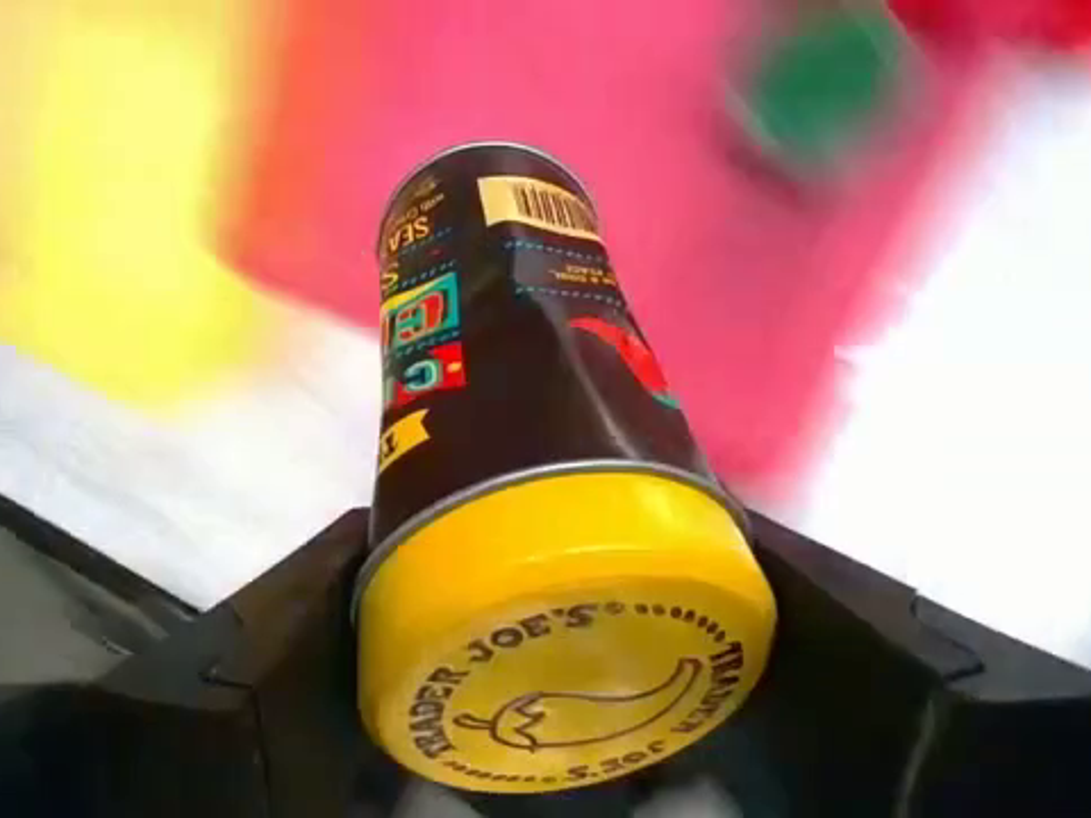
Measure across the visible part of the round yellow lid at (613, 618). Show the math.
Real span ≈ 4.5 cm
Edge pixels: (360, 682), (764, 581)
Span in pixels = sqrt((764 - 360)^2 + (682 - 581)^2) = 416 px
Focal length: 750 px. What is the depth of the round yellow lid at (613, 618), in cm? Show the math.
Distance from the camera = focal length * real span / span in pixels = 750 * 4.5 / 416 = 8.1 cm
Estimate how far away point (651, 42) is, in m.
0.310
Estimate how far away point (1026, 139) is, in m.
0.274
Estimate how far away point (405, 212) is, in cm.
13.8
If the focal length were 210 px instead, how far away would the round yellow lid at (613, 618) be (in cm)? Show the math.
Distance from the camera = focal length * real span / span in pixels = 210 * 4.5 / 416 = 2.3 cm
